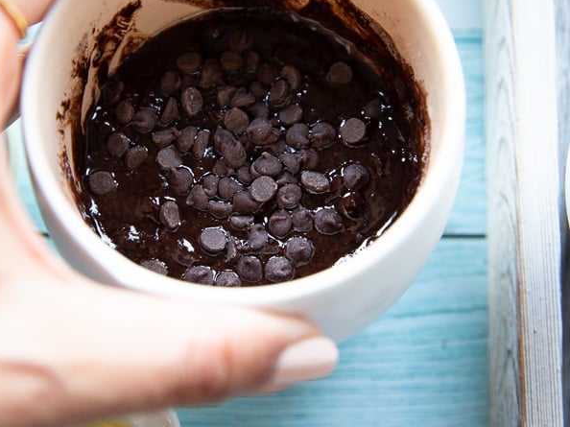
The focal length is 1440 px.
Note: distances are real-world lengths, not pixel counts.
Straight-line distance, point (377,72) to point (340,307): 7.3 centimeters.
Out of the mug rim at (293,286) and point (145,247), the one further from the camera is point (145,247).
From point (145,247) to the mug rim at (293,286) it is 5.8 centimeters.
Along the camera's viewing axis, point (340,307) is 29.5 centimeters out.
